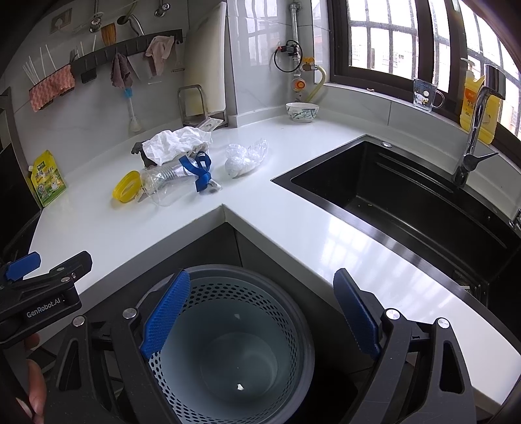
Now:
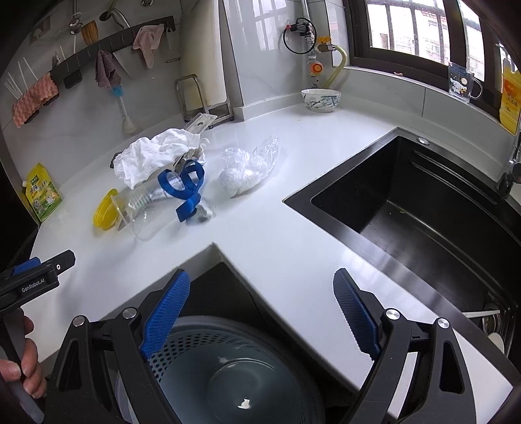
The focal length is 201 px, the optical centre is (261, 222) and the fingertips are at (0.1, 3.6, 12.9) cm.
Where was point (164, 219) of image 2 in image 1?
[181, 192]
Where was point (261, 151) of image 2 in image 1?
[255, 147]
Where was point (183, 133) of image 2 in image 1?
[197, 131]
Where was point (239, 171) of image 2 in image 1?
[240, 158]
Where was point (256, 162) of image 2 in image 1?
[252, 154]
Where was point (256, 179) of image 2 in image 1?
[252, 166]
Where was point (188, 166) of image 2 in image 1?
[199, 156]
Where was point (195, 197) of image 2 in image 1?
[208, 174]
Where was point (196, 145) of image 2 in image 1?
[208, 140]
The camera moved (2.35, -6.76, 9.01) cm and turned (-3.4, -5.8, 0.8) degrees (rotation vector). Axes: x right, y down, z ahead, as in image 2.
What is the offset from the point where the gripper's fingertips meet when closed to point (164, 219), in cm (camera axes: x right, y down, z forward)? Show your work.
Match in image 1: (181, 192)
Lens distortion: small
With the camera's turn undone = (181, 192) rotated by (3.4, 5.8, -0.8) degrees = (203, 182)
Disparity in x = 203 - 164 = 39 px
Pixels from centre = 203 - 261 = -58 px
Depth = (focal length × move right - pixels from centre × move ahead) / disparity = (201 × 2.35 - (-58) × 9.01) / 39 = (472.35 - (-522.58)) / 39 = 994.93 / 39 = 25.5 cm
Right of the camera ≈ -13.5 cm
Down from the camera ≈ -0.4 cm
From the fingertips = (right, down, depth) - fingertips = (-13.5, -0.4, 25.5) - (0.1, 3.6, 12.9) = (-13.6, -4.0, 12.6) cm
If I closed now, would that point be between the fingertips? no
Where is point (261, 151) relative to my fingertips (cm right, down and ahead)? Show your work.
Match in image 1: (255, 147)
Lens distortion: too large to triangulate
Depth ≈ 29.8 cm
Right of the camera ≈ 0.0 cm
Down from the camera ≈ -11.0 cm
From the fingertips = (right, down, depth) - fingertips = (0.0, -11.0, 29.8) - (0.1, 3.6, 12.9) = (-0.1, -14.6, 16.9) cm
If I closed now, would that point be between the fingertips? no
